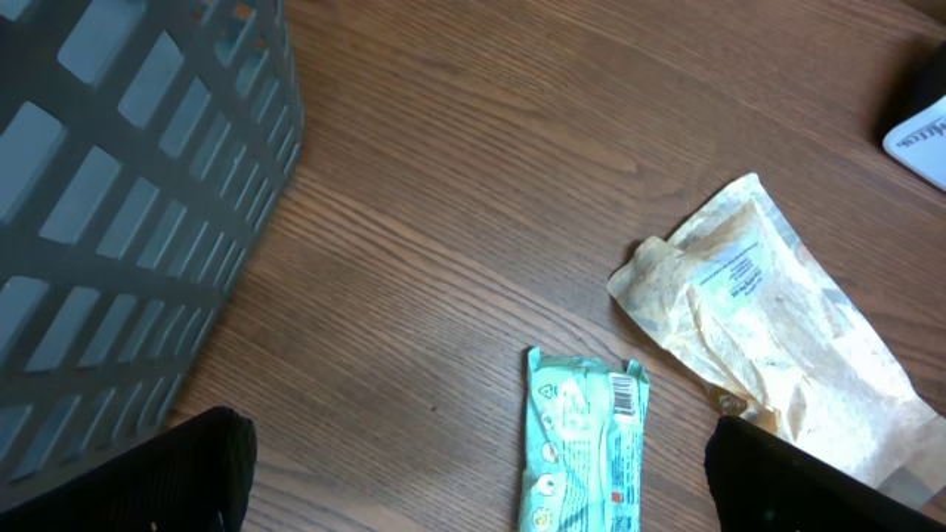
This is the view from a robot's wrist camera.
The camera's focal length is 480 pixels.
Seen from the camera, to align the gripper with the teal packet located at column 586, row 408, should I move the gripper left or right?
A. left B. right

B. right

Which gripper side, left or right, should face the teal packet located at column 586, row 408 for a sideways push, as the camera sees it?
A. left B. right

B. right

